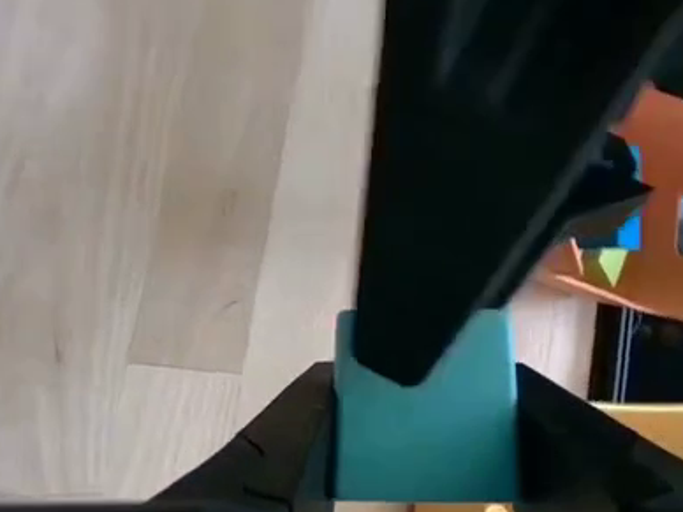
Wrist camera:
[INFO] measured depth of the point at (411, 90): 0.07 meters.
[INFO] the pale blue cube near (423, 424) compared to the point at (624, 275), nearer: The pale blue cube near (423, 424).
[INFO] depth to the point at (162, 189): 0.21 meters.
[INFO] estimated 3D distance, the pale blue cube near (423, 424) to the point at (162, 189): 0.16 meters.
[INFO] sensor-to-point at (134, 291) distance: 0.21 meters.
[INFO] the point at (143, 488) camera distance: 0.21 meters.
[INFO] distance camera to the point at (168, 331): 0.21 meters.
